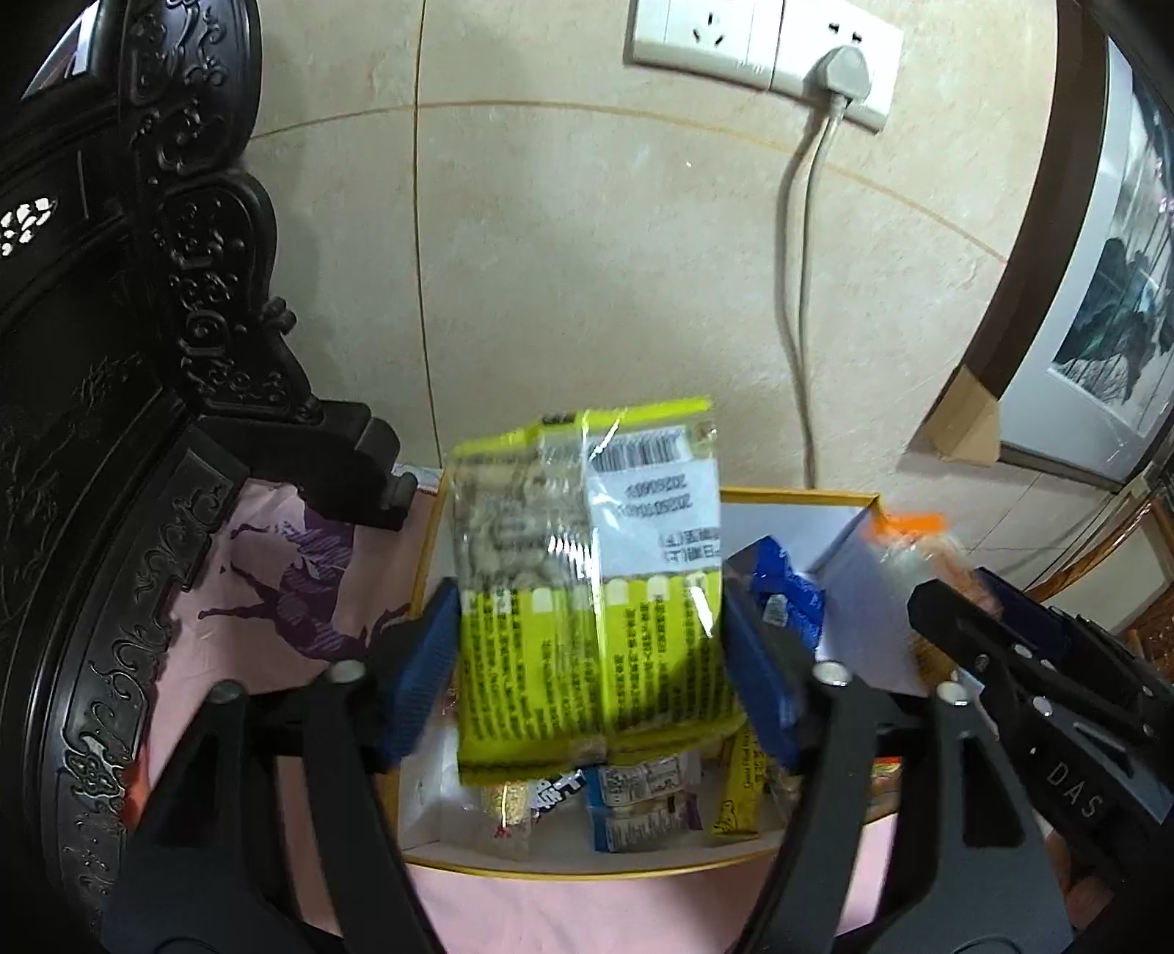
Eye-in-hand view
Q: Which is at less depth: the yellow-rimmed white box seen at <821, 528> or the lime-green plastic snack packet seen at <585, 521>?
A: lime-green plastic snack packet
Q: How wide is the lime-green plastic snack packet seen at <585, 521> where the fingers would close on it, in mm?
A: 65
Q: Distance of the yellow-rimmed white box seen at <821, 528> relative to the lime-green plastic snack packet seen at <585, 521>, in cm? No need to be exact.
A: 29
